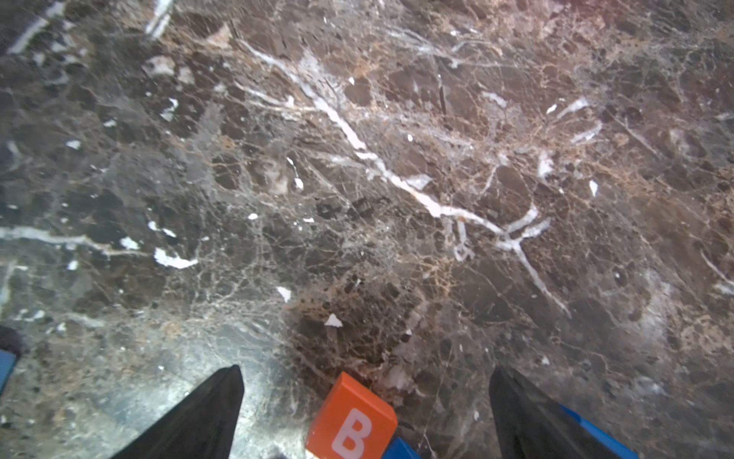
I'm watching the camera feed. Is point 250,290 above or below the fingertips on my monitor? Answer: above
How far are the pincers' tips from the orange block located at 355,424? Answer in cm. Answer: about 3.1 centimetres
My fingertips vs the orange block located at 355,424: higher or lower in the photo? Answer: higher
